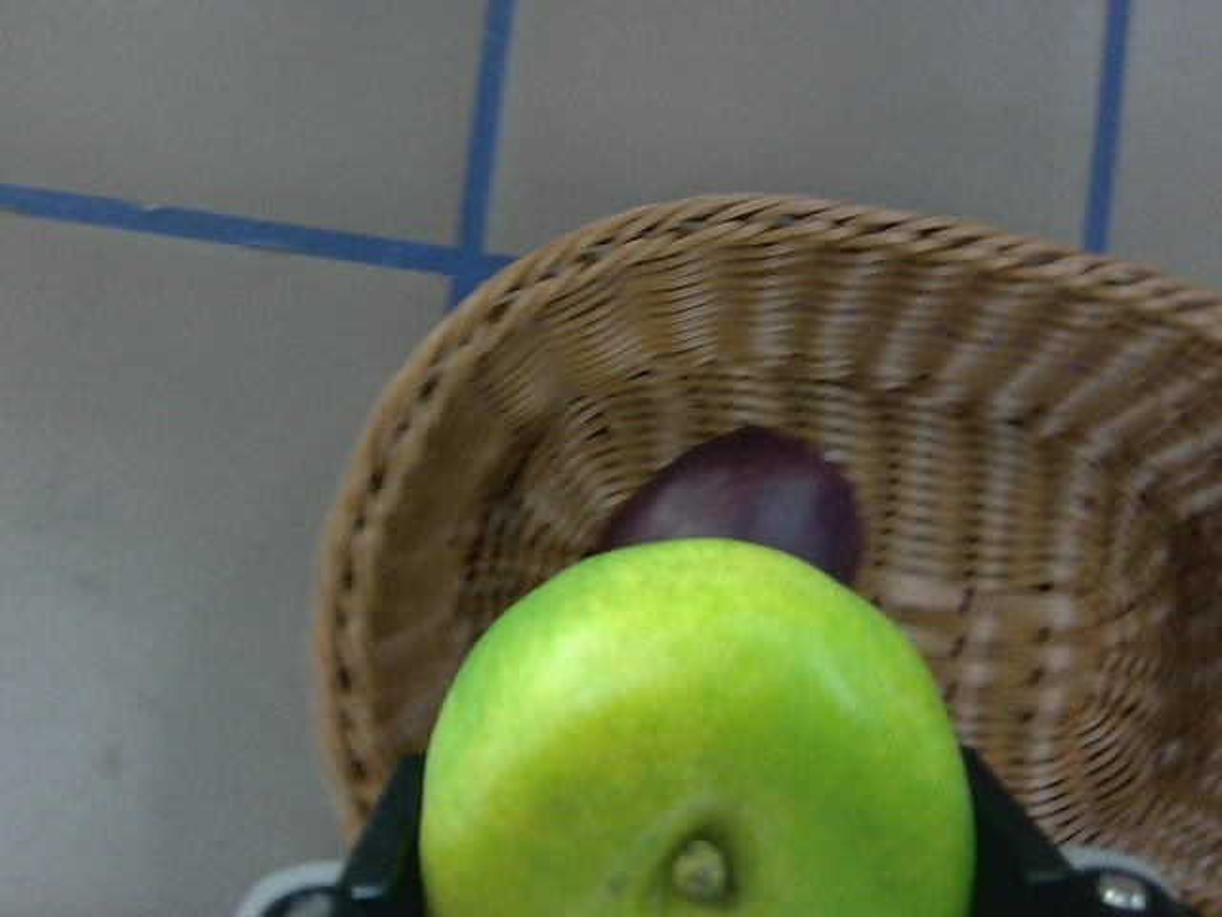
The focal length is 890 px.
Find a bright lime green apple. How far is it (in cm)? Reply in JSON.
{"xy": [690, 730], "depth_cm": 11.6}
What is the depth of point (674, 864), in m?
0.120
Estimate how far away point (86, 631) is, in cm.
29.3
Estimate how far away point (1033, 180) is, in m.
0.338
